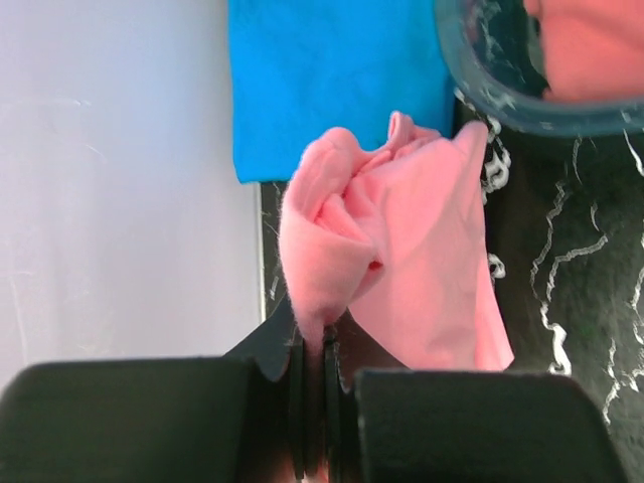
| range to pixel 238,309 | 46 cm |
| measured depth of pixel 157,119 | 38 cm |
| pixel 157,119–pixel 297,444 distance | 37 cm |
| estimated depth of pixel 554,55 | 23 cm |
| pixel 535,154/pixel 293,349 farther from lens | Pixel 535,154 |
